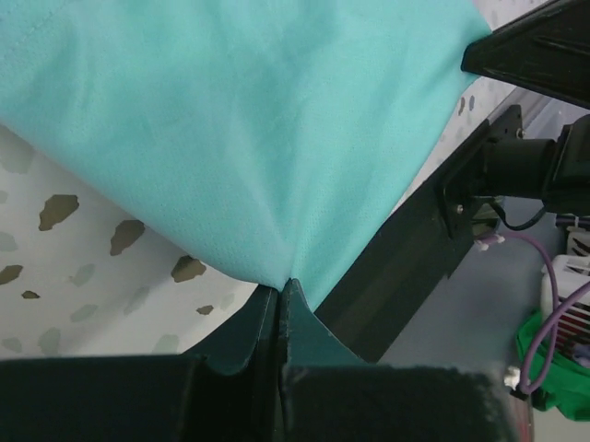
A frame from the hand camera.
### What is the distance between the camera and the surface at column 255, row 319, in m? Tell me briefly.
Close to 0.095 meters.

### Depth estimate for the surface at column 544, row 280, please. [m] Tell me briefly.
Depth: 0.623 meters.

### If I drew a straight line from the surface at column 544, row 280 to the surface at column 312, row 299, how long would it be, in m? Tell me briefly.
~0.634 meters

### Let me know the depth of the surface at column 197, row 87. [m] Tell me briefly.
Somewhere near 0.162 meters.

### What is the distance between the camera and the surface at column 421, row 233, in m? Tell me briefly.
Depth: 0.351 meters.

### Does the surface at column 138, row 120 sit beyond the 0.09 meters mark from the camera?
yep

